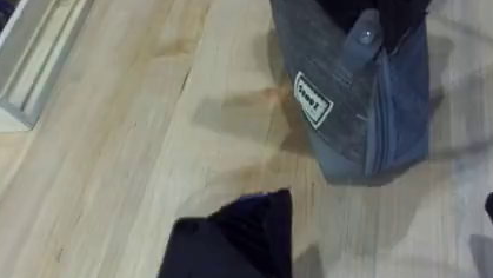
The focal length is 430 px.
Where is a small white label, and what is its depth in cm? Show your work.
Location: (315, 104)
Endpoints: (294, 86), (325, 117)
Apparent span = sqrt((325 - 294)**2 + (117 - 86)**2) = 44 px
Real span ~ 2.8 cm
Distance from the camera = focal length * real span / apparent span = 430 * 2.8 / 44 = 27.4 cm
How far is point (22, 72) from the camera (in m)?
0.42
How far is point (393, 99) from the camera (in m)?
0.24
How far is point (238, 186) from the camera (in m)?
0.32
